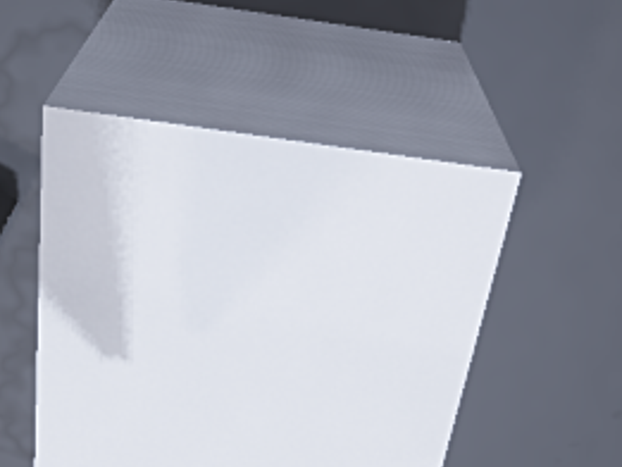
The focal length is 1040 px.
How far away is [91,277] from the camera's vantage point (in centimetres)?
12.7

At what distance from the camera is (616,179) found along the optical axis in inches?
7.13

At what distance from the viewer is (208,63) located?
14.1 cm

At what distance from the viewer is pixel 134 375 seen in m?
0.133

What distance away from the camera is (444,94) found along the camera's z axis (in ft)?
0.473

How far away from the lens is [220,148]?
12.0cm

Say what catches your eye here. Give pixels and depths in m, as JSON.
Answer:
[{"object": "block", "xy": [263, 260], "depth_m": 0.126}]

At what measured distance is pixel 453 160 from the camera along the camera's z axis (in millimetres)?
121

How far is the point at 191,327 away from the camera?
13.0 cm
